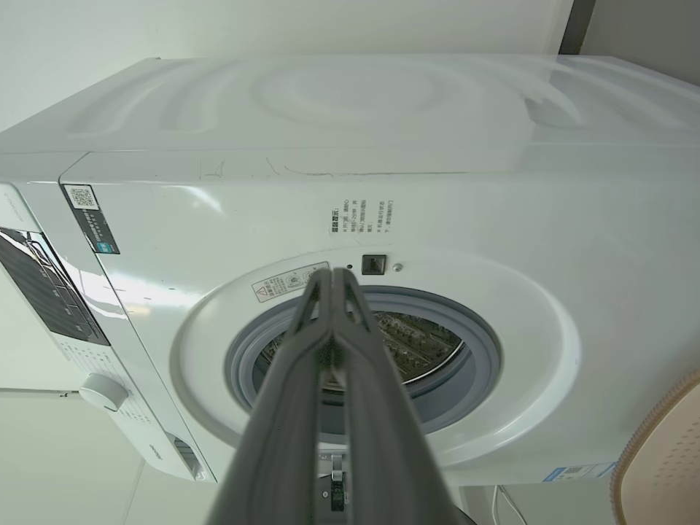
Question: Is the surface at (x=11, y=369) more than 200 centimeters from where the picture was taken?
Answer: no

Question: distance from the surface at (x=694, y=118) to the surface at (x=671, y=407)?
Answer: about 32.0 centimeters

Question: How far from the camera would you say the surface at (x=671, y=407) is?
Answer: about 41.2 centimeters

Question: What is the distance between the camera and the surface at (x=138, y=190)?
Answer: about 26.0 centimeters

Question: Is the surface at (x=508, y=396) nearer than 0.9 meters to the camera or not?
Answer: yes

